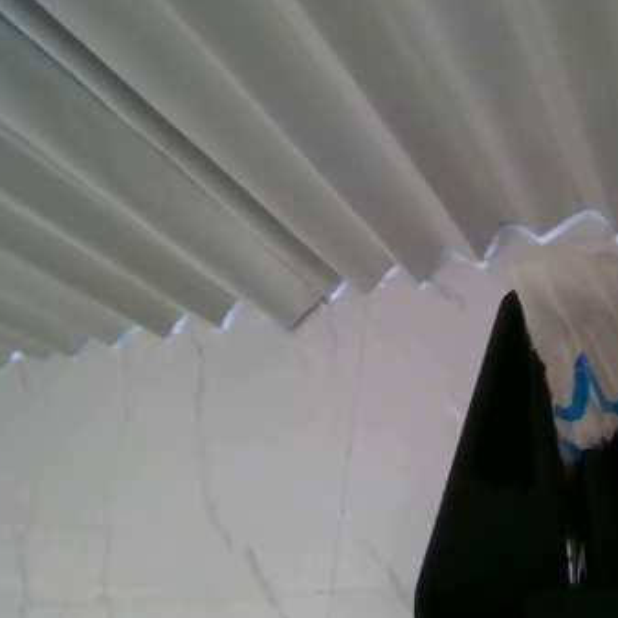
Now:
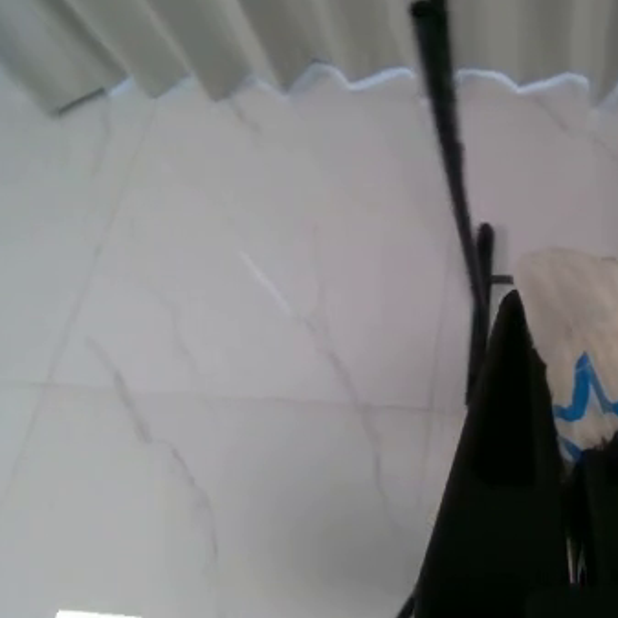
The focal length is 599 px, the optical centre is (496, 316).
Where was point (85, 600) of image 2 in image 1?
out of view
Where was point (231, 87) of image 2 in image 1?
[432, 266]
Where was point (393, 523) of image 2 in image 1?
out of view
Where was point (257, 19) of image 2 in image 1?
[451, 206]
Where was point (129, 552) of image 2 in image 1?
out of view
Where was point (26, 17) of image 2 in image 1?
[265, 256]
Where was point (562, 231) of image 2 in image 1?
out of view
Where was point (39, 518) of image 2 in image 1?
out of view
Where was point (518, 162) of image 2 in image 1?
out of view
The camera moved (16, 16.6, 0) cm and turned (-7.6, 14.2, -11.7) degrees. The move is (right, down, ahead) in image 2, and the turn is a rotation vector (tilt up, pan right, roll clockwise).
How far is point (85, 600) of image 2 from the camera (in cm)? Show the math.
In image 1: out of view, so can't triangulate
Estimated depth ≈ 103.2 cm
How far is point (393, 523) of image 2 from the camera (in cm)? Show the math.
In image 1: out of view, so can't triangulate
Estimated depth ≈ 108.3 cm
